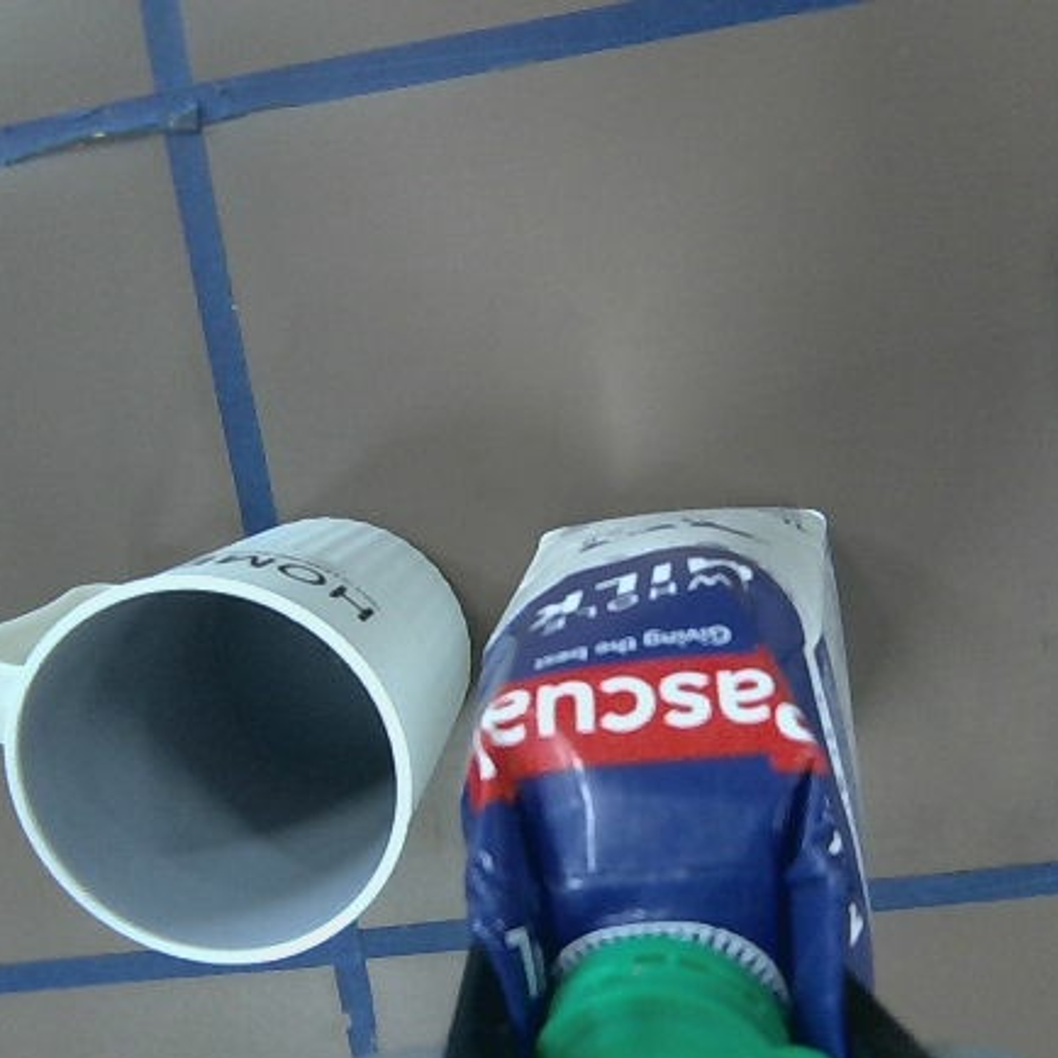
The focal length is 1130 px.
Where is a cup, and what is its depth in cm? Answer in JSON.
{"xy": [225, 725], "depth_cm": 30.9}
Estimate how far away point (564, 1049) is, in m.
0.12
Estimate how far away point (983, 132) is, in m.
0.28
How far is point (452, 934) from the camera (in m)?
0.34
